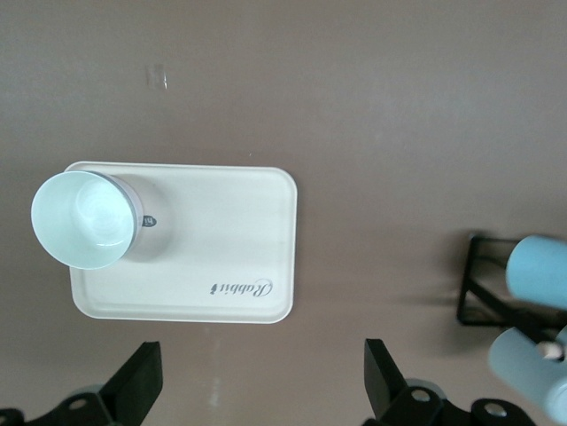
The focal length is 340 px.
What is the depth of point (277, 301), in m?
0.490
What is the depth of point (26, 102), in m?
0.428
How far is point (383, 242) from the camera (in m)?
0.475
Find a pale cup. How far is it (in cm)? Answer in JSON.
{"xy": [84, 220], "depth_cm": 44.2}
